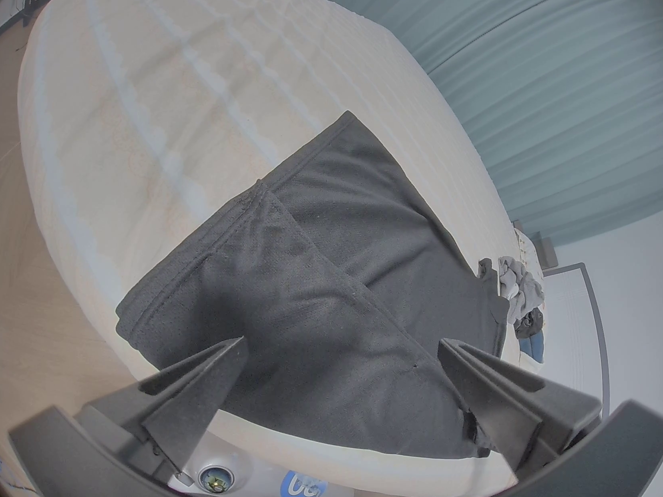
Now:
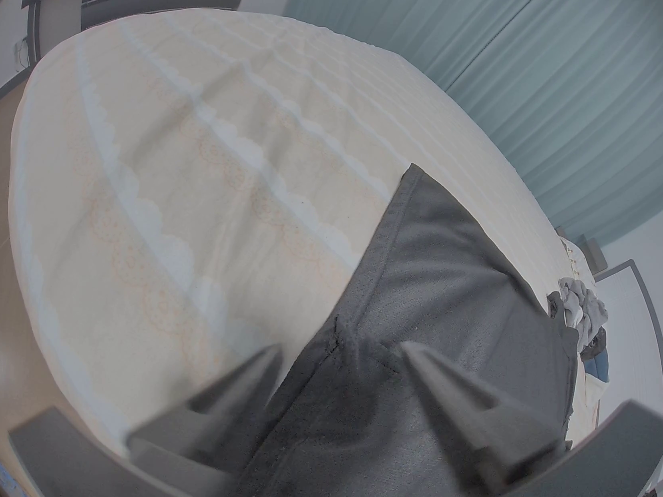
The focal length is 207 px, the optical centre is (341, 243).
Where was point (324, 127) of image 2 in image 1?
[280, 74]
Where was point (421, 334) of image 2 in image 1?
[323, 223]
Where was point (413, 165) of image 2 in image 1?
[348, 112]
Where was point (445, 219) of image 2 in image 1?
[369, 157]
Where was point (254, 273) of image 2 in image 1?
[204, 153]
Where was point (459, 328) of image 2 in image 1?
[362, 234]
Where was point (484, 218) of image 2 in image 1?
[418, 174]
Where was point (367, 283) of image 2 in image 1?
[283, 175]
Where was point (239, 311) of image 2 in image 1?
[189, 172]
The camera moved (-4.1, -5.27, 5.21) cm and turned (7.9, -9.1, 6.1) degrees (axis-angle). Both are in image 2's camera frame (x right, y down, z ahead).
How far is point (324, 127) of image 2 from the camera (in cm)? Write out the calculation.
In image 1: (280, 74)
Lens distortion: too large to triangulate
Depth ~ 18.2 cm
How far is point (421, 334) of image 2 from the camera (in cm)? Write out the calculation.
In image 1: (323, 223)
Lens distortion: too large to triangulate
Depth ~ 12.4 cm
